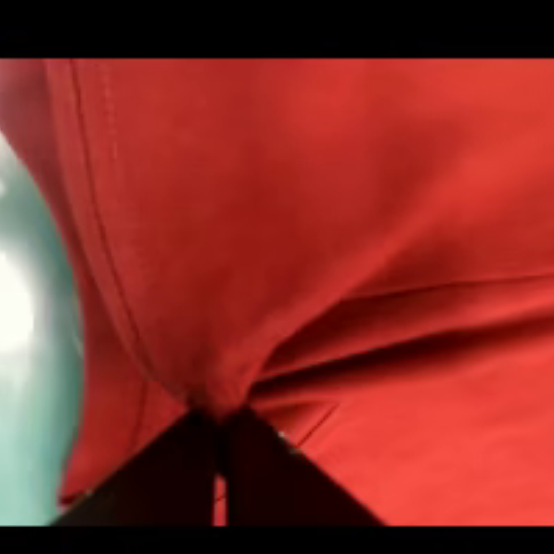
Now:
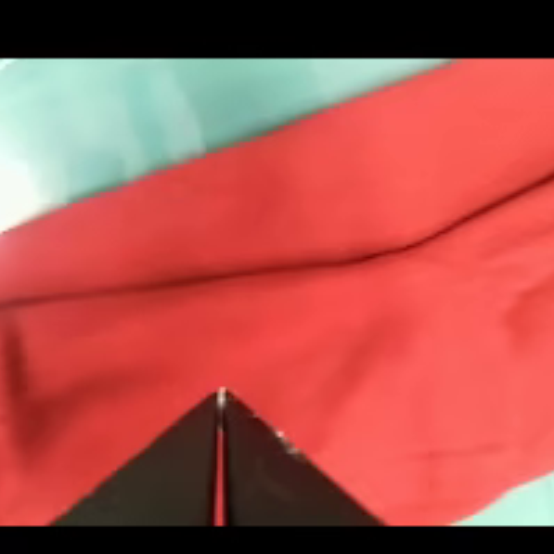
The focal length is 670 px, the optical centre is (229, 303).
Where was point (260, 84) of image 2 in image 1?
out of view
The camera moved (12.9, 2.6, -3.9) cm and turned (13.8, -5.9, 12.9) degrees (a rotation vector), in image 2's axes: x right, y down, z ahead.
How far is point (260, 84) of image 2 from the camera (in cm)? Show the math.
Match in image 1: out of view, so can't triangulate
Depth: about 25.6 cm
